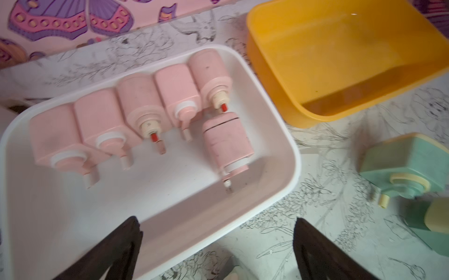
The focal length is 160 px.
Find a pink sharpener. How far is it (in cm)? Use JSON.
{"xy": [106, 134], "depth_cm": 20.1}
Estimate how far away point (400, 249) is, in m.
0.25
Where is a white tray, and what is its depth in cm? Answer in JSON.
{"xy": [58, 218], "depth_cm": 23.6}
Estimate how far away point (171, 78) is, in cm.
22.6
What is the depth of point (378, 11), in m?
0.35
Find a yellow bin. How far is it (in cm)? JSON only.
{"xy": [337, 54], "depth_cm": 35.3}
